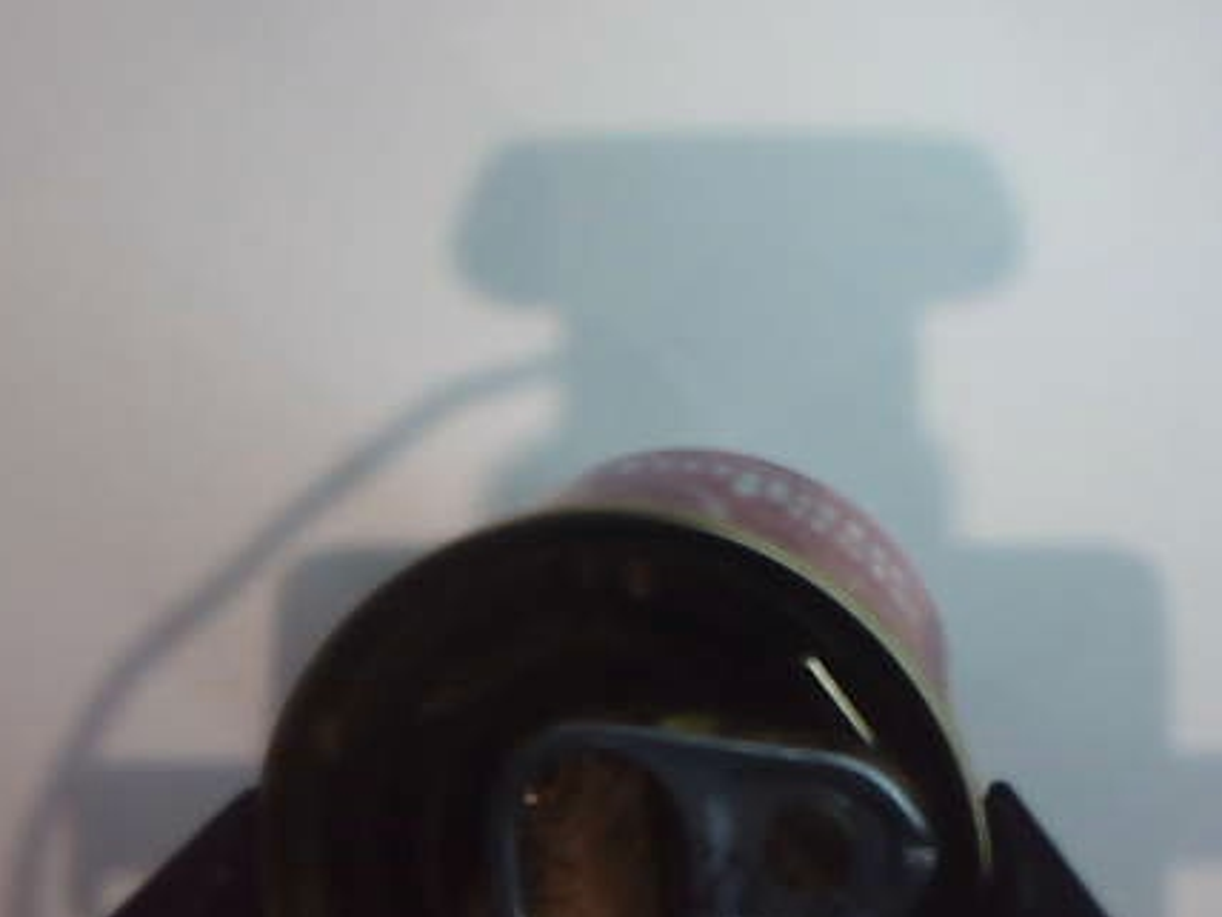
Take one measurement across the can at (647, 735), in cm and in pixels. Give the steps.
Actual span ≈ 5.0 cm
Endpoints: (275, 735), (952, 735)
Span in pixels = 952 - 275 = 677 px
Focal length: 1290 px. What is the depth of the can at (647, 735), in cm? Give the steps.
Distance from the camera = focal length * actual span / span in pixels = 1290 * 5.0 / 677 = 9.5 cm
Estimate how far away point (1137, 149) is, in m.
0.20
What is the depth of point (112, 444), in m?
0.20
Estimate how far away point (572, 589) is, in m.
0.10
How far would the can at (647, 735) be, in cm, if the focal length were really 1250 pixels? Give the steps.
Distance from the camera = focal length * actual span / span in pixels = 1250 * 5.0 / 677 = 9.2 cm
